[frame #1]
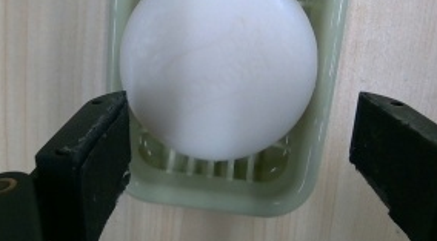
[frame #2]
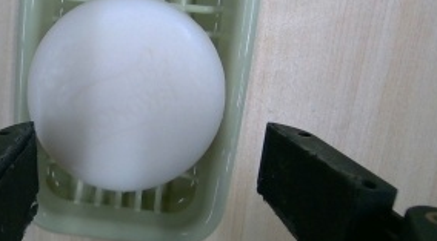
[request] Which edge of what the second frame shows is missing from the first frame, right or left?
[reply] Right
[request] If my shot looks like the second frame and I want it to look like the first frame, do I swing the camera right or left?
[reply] Left
